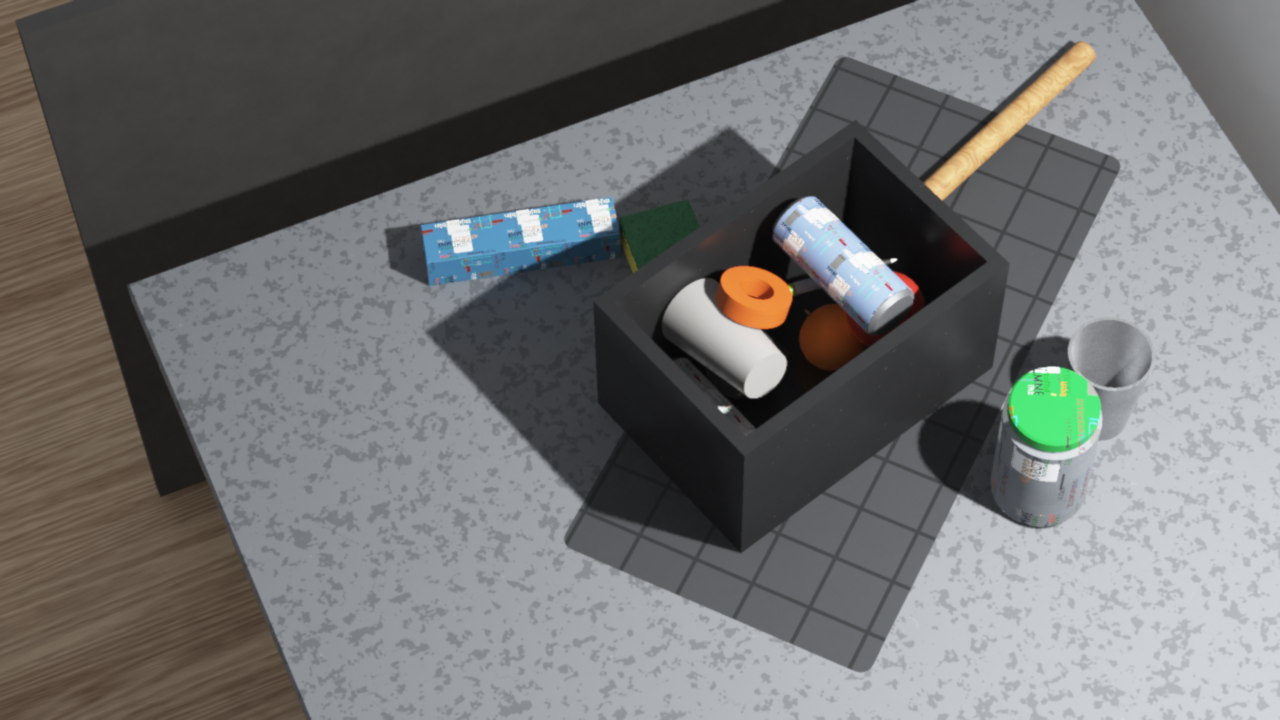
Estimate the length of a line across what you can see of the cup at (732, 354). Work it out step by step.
Physical size ≈ 11.8 cm
Endpoints: (677, 294), (766, 392)
Apparent size = √((766 - 677)² + (392 - 294)²) = 132 px
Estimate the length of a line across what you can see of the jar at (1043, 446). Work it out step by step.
Physical size ≈ 8.3 cm
Endpoints: (998, 437), (1094, 456)
Apparent size = √((1094 - 998)² + (456 - 437)²) = 98 px
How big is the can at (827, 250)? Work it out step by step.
Physical size ≈ 14.1 cm
Endpoints: (785, 209), (899, 321)
Apparent size = √((899 - 785)² + (321 - 209)²) = 160 px
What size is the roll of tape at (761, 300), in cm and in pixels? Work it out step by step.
Physical size ≈ 6.3 cm
Endpoints: (719, 286), (788, 309)
Apparent size = √((788 - 719)² + (309 - 286)²) = 73 px
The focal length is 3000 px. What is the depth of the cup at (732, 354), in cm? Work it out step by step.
Distance from the camera = focal length × physical size / apparent size = 3000 × 11.8 / 132 = 268.2 cm
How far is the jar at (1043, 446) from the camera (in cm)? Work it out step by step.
Distance from the camera = focal length × physical size / apparent size = 3000 × 8.3 / 98 = 254.1 cm
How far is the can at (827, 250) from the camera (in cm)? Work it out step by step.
Distance from the camera = focal length × physical size / apparent size = 3000 × 14.1 / 160 = 264.4 cm
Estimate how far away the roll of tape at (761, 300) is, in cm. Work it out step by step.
Distance from the camera = focal length × physical size / apparent size = 3000 × 6.3 / 73 = 258.9 cm
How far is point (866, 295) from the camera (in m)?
2.578
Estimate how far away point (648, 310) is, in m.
2.619
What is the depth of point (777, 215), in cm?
266.0
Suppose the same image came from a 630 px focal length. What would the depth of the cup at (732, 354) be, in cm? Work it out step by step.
Distance from the camera = focal length × physical size / apparent size = 630 × 11.8 / 132 = 56.3 cm
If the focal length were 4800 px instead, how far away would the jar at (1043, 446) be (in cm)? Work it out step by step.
Distance from the camera = focal length × physical size / apparent size = 4800 × 8.3 / 98 = 406.5 cm
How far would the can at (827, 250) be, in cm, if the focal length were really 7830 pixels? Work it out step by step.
Distance from the camera = focal length × physical size / apparent size = 7830 × 14.1 / 160 = 690.0 cm
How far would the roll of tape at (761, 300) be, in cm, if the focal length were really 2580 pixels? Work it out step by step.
Distance from the camera = focal length × physical size / apparent size = 2580 × 6.3 / 73 = 222.7 cm
